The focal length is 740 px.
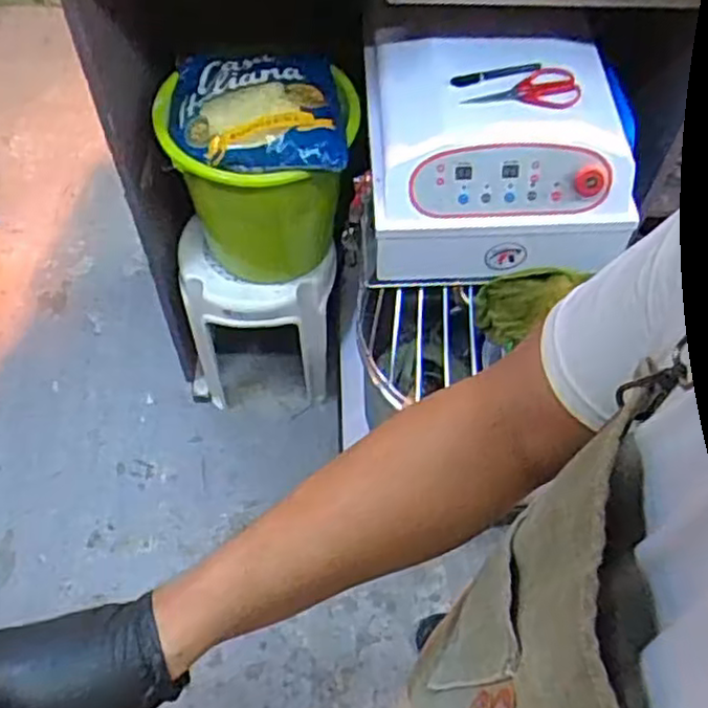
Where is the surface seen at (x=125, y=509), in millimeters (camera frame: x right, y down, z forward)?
(-506, 344, 1646)

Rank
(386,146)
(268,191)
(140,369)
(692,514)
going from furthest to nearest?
1. (140,369)
2. (268,191)
3. (386,146)
4. (692,514)

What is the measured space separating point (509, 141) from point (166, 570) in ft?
3.692

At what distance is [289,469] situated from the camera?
1.729m

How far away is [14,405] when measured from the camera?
5.890ft

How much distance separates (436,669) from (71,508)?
1347mm

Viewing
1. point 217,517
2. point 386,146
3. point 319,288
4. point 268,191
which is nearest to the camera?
point 386,146

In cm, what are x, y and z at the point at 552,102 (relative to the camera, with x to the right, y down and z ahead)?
(27.6, -35.0, 103.4)

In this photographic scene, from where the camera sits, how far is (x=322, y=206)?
132.7cm

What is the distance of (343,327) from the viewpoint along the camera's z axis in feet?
5.351

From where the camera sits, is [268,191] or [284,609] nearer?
[284,609]

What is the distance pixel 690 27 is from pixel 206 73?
73.7 centimetres

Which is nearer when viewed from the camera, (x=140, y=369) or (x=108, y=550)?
(x=108, y=550)

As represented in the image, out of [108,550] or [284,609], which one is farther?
[108,550]

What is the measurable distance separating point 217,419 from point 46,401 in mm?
419

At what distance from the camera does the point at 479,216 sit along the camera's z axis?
1.028m

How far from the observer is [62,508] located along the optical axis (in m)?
1.644

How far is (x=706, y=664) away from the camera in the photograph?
0.867 feet

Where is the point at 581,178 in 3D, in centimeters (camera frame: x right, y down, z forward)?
(30.9, -23.8, 100.9)

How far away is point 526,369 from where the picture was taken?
466mm

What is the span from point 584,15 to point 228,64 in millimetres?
558

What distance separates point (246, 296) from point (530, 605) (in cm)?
114.7

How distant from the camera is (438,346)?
1.331m
